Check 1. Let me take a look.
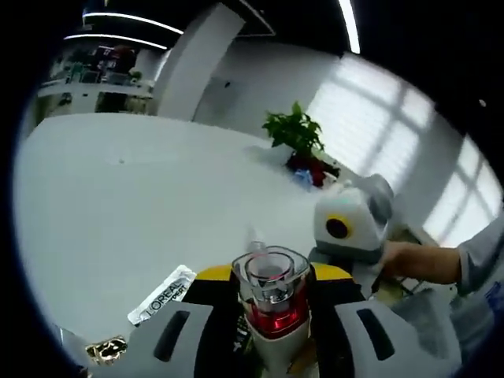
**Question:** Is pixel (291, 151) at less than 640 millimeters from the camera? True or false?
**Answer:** False

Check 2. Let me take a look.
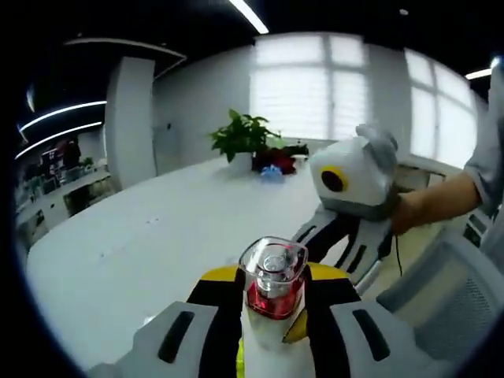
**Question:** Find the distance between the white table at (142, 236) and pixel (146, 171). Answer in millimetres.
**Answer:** Roughly 2494 millimeters

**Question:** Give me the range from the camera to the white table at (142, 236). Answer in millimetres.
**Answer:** Roughly 353 millimeters

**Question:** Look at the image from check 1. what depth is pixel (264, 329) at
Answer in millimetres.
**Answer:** Roughly 80 millimeters

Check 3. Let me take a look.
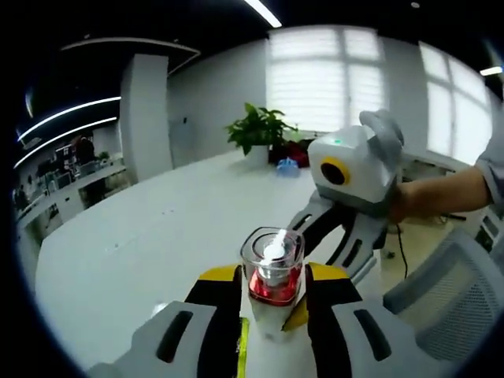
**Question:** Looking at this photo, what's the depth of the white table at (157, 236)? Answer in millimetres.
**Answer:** Roughly 356 millimeters

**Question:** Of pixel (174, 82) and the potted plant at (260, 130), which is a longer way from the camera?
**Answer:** Pixel (174, 82)

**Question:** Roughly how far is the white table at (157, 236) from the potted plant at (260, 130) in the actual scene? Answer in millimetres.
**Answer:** Roughly 701 millimeters

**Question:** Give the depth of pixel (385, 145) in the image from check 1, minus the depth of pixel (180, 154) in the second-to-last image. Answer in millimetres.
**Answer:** -795 millimeters

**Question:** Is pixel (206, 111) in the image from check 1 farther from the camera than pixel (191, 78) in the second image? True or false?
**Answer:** True

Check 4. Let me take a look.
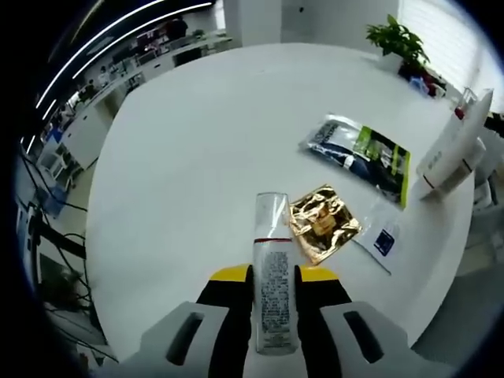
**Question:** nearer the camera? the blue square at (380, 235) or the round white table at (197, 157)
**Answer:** The blue square

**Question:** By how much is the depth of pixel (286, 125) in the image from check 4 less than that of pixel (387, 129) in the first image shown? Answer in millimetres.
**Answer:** 1530 millimeters

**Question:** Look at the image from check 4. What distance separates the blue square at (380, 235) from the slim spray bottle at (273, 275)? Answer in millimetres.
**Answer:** Roughly 122 millimeters

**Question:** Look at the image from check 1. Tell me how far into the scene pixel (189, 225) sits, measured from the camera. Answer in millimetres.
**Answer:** Roughly 268 millimeters

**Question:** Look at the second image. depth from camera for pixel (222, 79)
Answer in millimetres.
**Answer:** Roughly 2101 millimeters

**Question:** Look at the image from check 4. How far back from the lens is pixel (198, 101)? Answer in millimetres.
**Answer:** Roughly 294 millimeters

